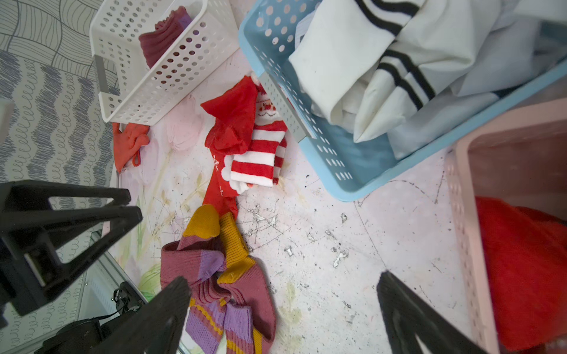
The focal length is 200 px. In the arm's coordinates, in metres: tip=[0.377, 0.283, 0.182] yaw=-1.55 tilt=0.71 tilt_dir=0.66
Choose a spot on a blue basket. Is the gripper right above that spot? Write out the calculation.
Blue basket: at (353, 167)
Where the gripper would land: (343, 229)
Gap right in the image ≈ 0.014 m
Gap up in the image ≈ 0.069 m
Image right, in the arm's axes = (cos(yaw), sin(yaw)) = (cos(-1.55), sin(-1.55)) = (0.021, -1.000)
Image up, in the arm's axes = (-sin(yaw), cos(yaw)) = (1.000, 0.021)
Move = gap right * image right + gap up * image up = 0.014 * (0.021, -1.000) + 0.069 * (1.000, 0.021) = (0.069, -0.013) m
Target = tip + move = (0.377, 0.283) + (0.069, -0.013) = (0.446, 0.270) m
Length of the move = sqrt(0.069^2 + (-0.013)^2) = 0.070 m
Lined up (within 0.02 m)? 0.070 >= 0.02, so no
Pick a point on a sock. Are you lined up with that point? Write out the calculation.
Sock: at (430, 55)
Where the gripper would land: (343, 229)
Gap right in the image ≈ 0.079 m
Gap up in the image ≈ 0.136 m
Image right, in the arm's axes = (cos(yaw), sin(yaw)) = (cos(-1.55), sin(-1.55)) = (0.021, -1.000)
Image up, in the arm's axes = (-sin(yaw), cos(yaw)) = (1.000, 0.021)
Move = gap right * image right + gap up * image up = 0.079 * (0.021, -1.000) + 0.136 * (1.000, 0.021) = (0.138, -0.076) m
Target = tip + move = (0.377, 0.283) + (0.138, -0.076) = (0.515, 0.207) m
Length of the move = sqrt(0.138^2 + (-0.076)^2) = 0.158 m
Lined up (within 0.02 m)? 0.158 >= 0.02, so no
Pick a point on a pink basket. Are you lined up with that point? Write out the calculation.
Pink basket: at (506, 162)
Where the gripper would land: (343, 229)
Gap right in the image ≈ 0.141 m
Gap up in the image ≈ 0.067 m
Image right, in the arm's axes = (cos(yaw), sin(yaw)) = (cos(-1.55), sin(-1.55)) = (0.021, -1.000)
Image up, in the arm's axes = (-sin(yaw), cos(yaw)) = (1.000, 0.021)
Move = gap right * image right + gap up * image up = 0.141 * (0.021, -1.000) + 0.067 * (1.000, 0.021) = (0.070, -0.140) m
Target = tip + move = (0.377, 0.283) + (0.070, -0.140) = (0.447, 0.143) m
Length of the move = sqrt(0.070^2 + (-0.140)^2) = 0.157 m
Lined up (within 0.02 m)? 0.157 >= 0.02, so no
